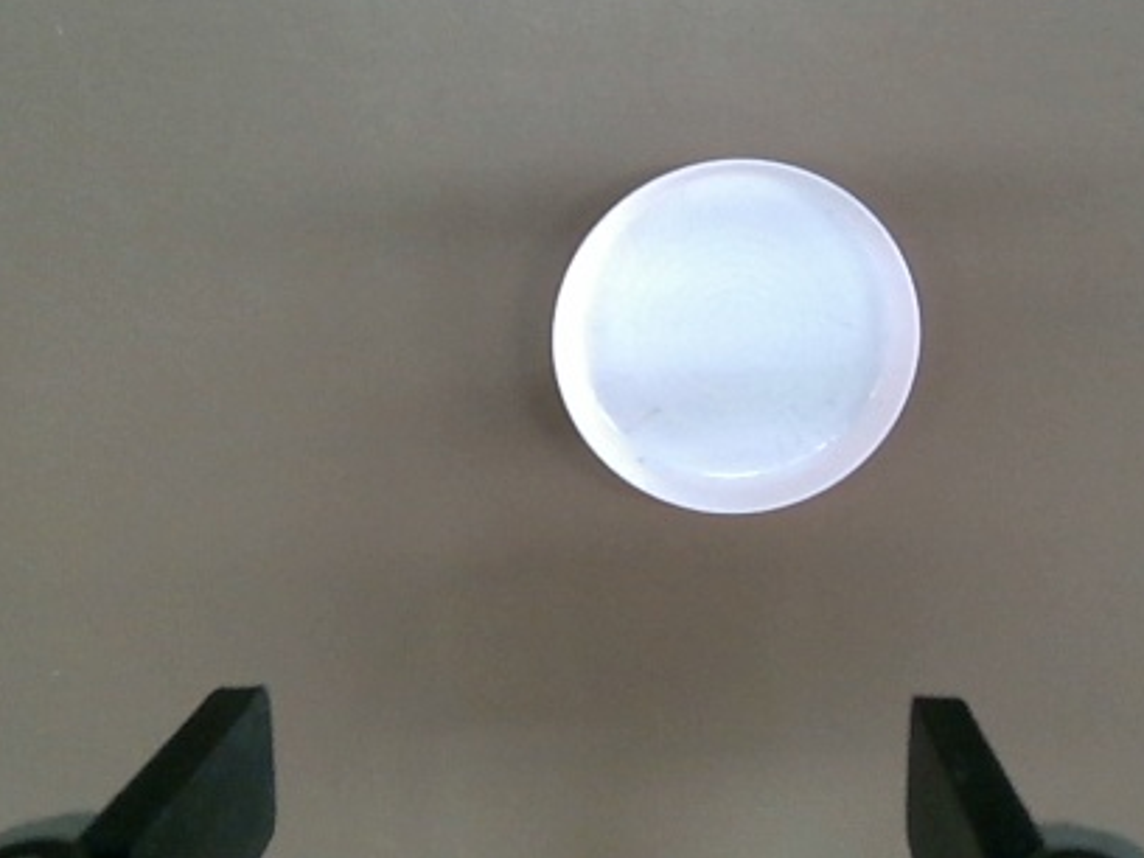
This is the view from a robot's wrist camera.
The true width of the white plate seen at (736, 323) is 7.4 inches.
